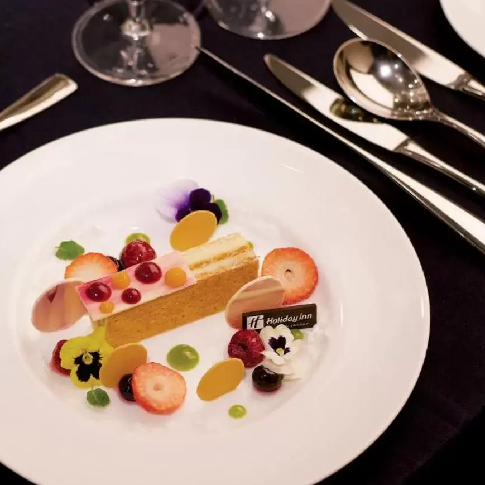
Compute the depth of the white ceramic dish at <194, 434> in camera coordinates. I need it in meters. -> 0.794 m from the camera.
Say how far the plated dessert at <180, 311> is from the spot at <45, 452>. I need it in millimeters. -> They're about 121 mm apart.
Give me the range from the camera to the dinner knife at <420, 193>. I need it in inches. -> That's 34.9 in.
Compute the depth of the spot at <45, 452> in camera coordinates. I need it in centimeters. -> The spot at <45, 452> sits about 76.7 cm away.
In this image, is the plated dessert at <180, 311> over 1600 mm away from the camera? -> No.
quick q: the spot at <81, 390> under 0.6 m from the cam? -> No.
